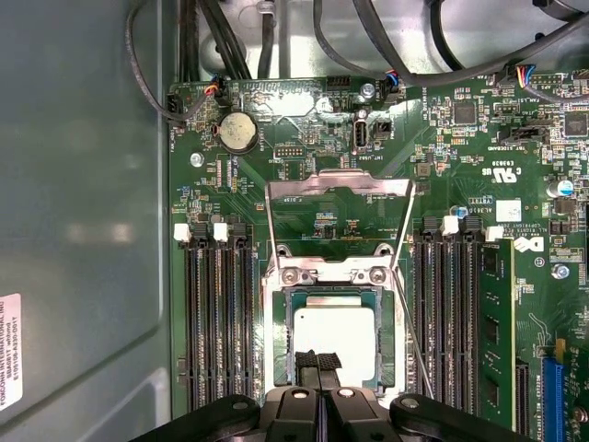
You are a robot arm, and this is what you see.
[request] Estimate the distance between the camera and the green circuit board at x=304, y=148. No need to be exact.
[reply] 200 millimetres.
[request] Range to pixel x=272, y=371? No need to be exact.
[reply] 198 millimetres.
[request] Report the depth value at pixel x=228, y=88. No need to be exact.
[reply] 198 millimetres.
[request] How far is the green circuit board at x=304, y=148 from pixel x=8, y=245? No need to be exact.
[reply] 140 millimetres.
[request] What distance separates pixel x=8, y=245 from the camera? No need to be exact.
[reply] 98 millimetres.
[request] Would pixel x=274, y=324 be more than 90 millimetres from the camera in this shot?
[reply] Yes.
[request] How far is pixel x=558, y=415 from where the picture was taken? No need to be exact.
[reply] 183 millimetres.
[request] Which of pixel x=64, y=63 and pixel x=196, y=203 is at the greater distance from the camera?
[reply] Pixel x=196, y=203.
